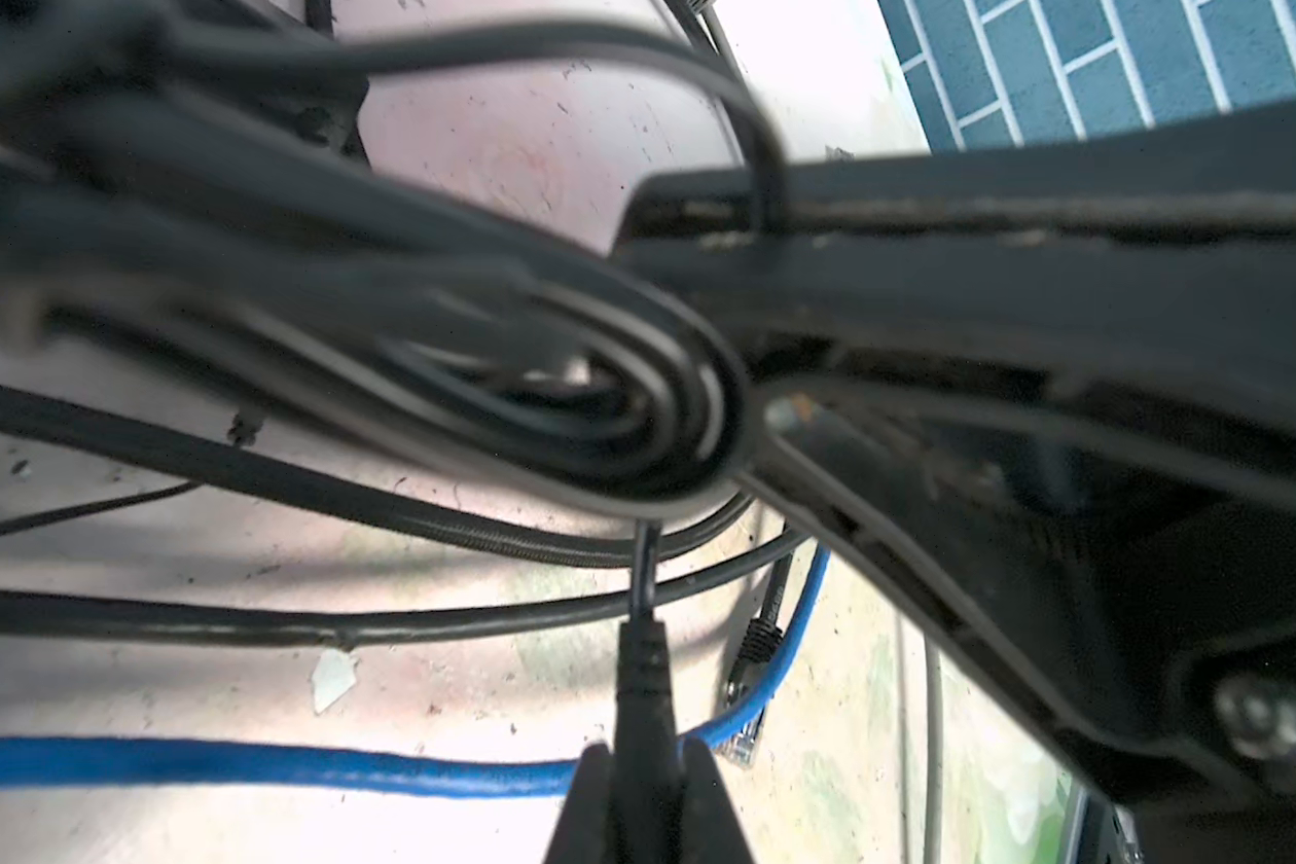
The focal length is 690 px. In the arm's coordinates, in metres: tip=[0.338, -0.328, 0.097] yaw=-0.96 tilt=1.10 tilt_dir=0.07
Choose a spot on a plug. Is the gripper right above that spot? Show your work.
Plug: pixel (644, 674)
Going straight down, the gripper lands at: (430, 752)
Error right in the image ≈ -0.004 m
Error up in the image ≈ 0.011 m
Image right, in the arm's axes = (cos(yaw), sin(yaw)) = (cos(-0.96), sin(-0.96)) = (0.574, -0.819)
Image up, in the arm's axes = (-sin(yaw), cos(yaw)) = (0.819, 0.574)
Move = error right · image right + error up · image up = -0.004 · (0.574, -0.819) + 0.011 · (0.819, 0.574) = (0.007, 0.010) m
Target = tip + move = (0.338, -0.328) + (0.007, 0.010) = (0.345, -0.318) m
Distance to move = √(0.007² + 0.010²) = 0.012 m
Lined up (within 0.02 m)? 0.012 < 0.02, so yes
